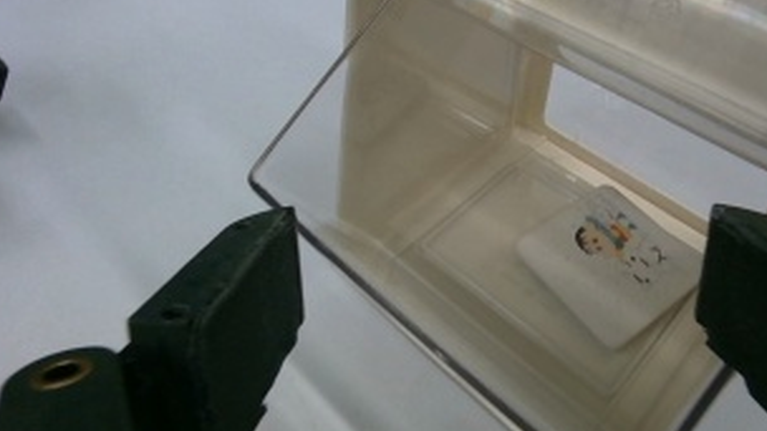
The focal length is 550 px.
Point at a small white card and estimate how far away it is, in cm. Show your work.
Pixel: (606, 265)
Edges: (567, 213), (661, 311)
Span in pixels = sqrt((661 - 567)^2 + (311 - 213)^2) = 136 px
Actual span: about 5.8 cm
Depth = focal length * actual span / span in pixels = 550 * 5.8 / 136 = 23.5 cm
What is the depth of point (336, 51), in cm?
33.5
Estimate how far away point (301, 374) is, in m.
0.202
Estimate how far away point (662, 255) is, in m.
0.235
